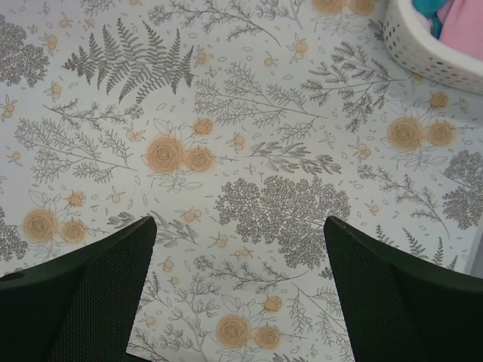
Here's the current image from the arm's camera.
Operator: Of the two sideways gaps around the white slatted laundry basket at (418, 52), is the gap to the left border the larger one?
Robot: Yes.
Operator: To find the white slatted laundry basket at (418, 52) in a copy of this photo flipped top-to-bottom, should you look on the left or right?
Robot: Right.
